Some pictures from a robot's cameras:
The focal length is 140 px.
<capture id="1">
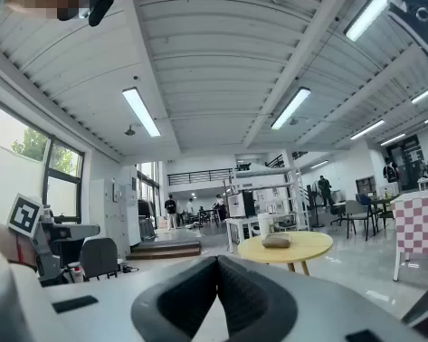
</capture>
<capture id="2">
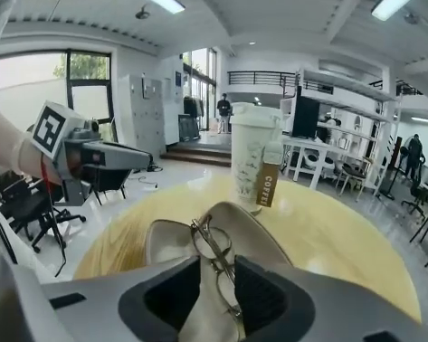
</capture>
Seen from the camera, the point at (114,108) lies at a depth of 2.50 m.
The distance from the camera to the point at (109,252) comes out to 0.16 m.
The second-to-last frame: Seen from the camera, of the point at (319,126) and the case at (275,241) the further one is the point at (319,126).
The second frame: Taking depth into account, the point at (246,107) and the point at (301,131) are 1.69 m apart.
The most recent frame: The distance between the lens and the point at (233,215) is 0.18 m.
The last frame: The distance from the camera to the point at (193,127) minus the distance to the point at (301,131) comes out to 2.96 m.
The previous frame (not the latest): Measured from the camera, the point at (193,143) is 3.83 m away.
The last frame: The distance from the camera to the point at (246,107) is 0.18 m.
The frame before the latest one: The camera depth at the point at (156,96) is 1.87 m.
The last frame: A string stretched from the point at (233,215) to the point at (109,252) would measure 0.20 m.
